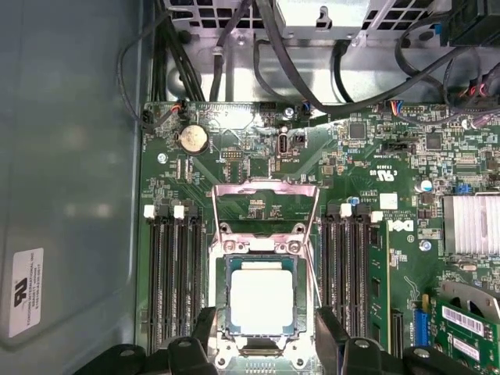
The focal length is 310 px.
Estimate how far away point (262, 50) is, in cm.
25.4
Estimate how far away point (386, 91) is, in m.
0.227
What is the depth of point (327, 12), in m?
0.156
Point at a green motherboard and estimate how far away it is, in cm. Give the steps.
Position in the image: (245, 226)
Opposite edges: (139, 236), (451, 240)
Apparent span = sqrt((451 - 139)^2 + (240 - 236)^2) = 312 px
True span ≈ 22.9 cm
Depth = focal length * true span / apparent span = 310 * 22.9 / 312 = 22.8 cm
